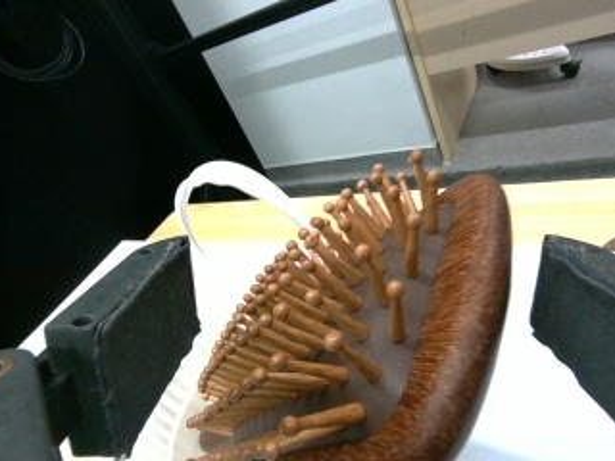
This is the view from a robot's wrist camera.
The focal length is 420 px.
1. hey which is further back, the spot at pixel (579,337) or the spot at pixel (246,48)
the spot at pixel (246,48)
2. Estimate the distance between the camera and the spot at pixel (285,116). (Unit: cm)
158.3 cm
3. what depth is the spot at pixel (231,404) at
(Unit: cm)
9.2 cm
